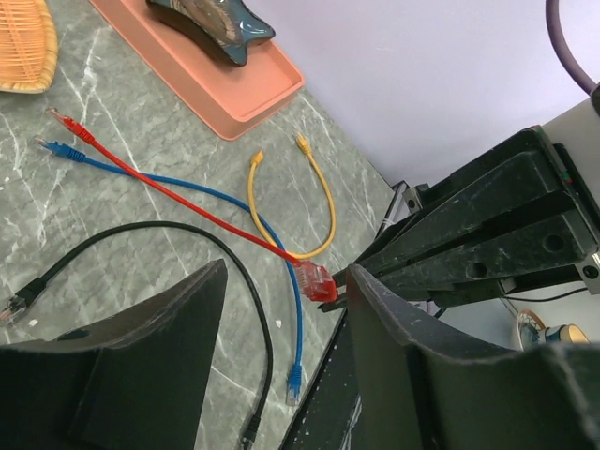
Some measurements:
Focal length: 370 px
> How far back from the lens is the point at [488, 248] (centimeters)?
Approximately 16.8 centimeters.
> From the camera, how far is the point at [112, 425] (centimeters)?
Approximately 6.7 centimeters.
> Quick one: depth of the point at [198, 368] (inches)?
Approximately 4.5 inches.
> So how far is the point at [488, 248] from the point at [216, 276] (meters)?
Approximately 0.122 meters.
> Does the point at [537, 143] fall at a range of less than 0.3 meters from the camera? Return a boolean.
True
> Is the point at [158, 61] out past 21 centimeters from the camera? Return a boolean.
True
